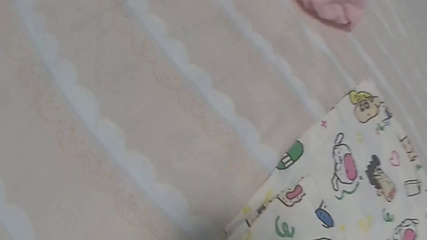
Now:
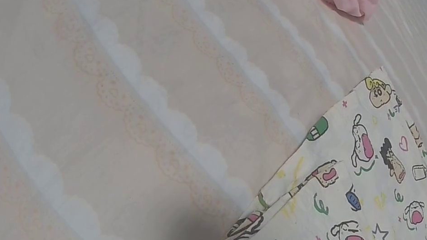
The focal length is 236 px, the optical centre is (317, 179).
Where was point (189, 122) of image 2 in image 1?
[148, 163]
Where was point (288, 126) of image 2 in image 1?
[257, 154]
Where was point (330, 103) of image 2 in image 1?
[308, 124]
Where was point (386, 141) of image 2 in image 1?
[374, 158]
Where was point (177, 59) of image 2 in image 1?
[135, 95]
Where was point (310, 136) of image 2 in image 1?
[281, 164]
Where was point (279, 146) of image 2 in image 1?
[246, 178]
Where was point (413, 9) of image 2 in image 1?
[410, 9]
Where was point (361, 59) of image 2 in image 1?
[346, 71]
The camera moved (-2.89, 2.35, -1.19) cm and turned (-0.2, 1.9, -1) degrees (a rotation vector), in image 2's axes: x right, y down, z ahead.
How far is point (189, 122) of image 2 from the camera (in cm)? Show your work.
Same point in image 1: (148, 163)
Lens distortion: too large to triangulate
Estimated depth ≈ 13.7 cm
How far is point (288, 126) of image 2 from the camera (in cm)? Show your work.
Same point in image 1: (257, 154)
Lens distortion: small
With the camera's turn undone = (257, 154) rotated by (0.2, -1.9, 1) degrees = (249, 152)
Disparity in x = 249 - 288 = -39 px
Pixels from centre = 249 - 317 = -68 px
Depth = (focal length × move right - pixels from centre × move ahead) / disparity = (236 × (-2.89) - (-68) × (-1.19)) / (-39) = (-682.04 - 80.92) / (-39) = -762.96 / (-39) = 19.6 cm
